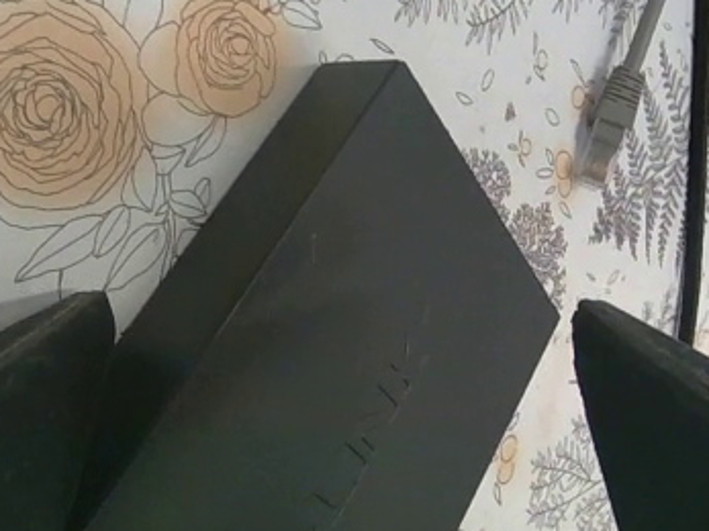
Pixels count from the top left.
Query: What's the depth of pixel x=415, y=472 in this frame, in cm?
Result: around 18.8 centimetres
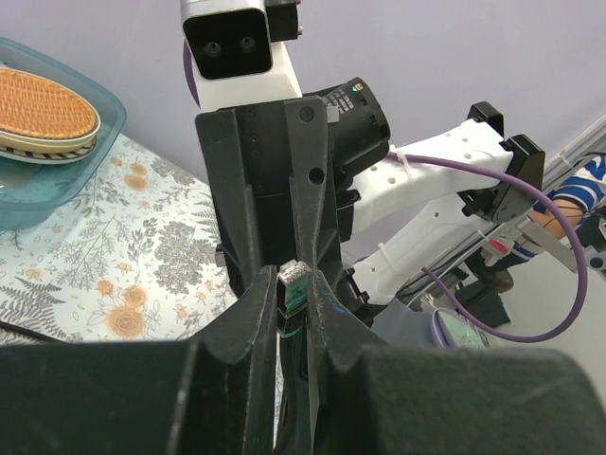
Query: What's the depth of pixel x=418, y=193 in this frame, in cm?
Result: around 37.9 centimetres
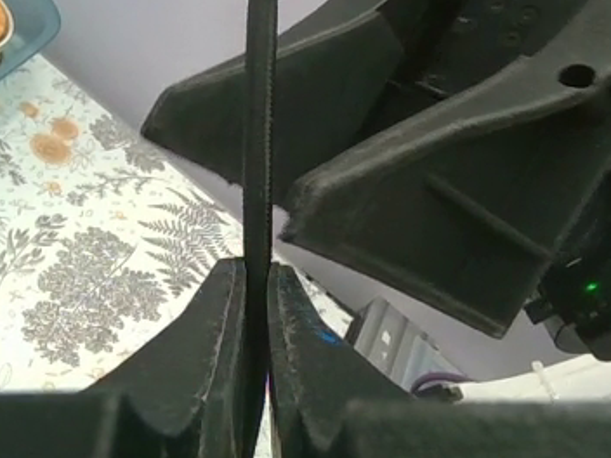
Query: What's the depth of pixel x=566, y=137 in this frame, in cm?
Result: around 16.8 centimetres
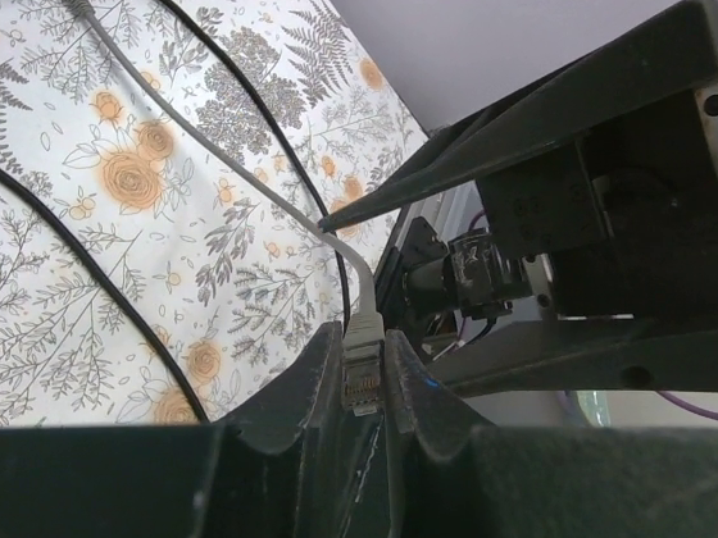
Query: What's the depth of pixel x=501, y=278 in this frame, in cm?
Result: around 46.3 centimetres
